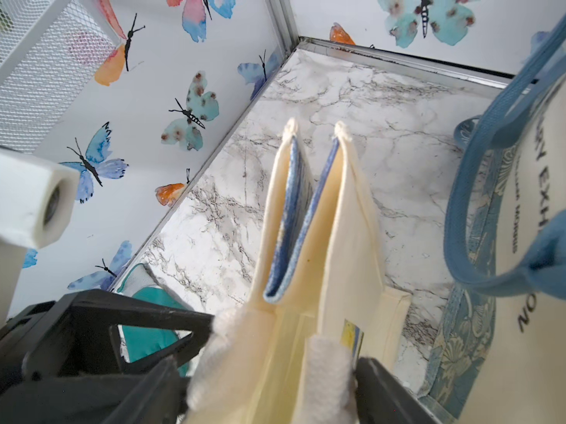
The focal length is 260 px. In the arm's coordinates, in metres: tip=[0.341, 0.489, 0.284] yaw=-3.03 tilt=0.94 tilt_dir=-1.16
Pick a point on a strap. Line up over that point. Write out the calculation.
Strap: at (558, 255)
Going straight down, the gripper lands at: (341, 360)
Offset right in the picture ≈ 0.114 m
Offset up in the picture ≈ 0.043 m
Picture right, in the arm's axes = (cos(yaw), sin(yaw)) = (cos(-3.03), sin(-3.03)) = (-0.994, -0.111)
Picture up, in the arm's axes = (-sin(yaw), cos(yaw)) = (0.111, -0.994)
Move = offset right × picture right + offset up × picture up = 0.114 × (-0.994, -0.111) + 0.043 × (0.111, -0.994) = (-0.109, -0.055) m
New position = tip + move = (0.341, 0.489) + (-0.109, -0.055) = (0.232, 0.434) m
Length of the move = √((-0.109)² + (-0.055)²) = 0.122 m
Lined up already (within 0.02 m)? 0.122 ≥ 0.02, so no
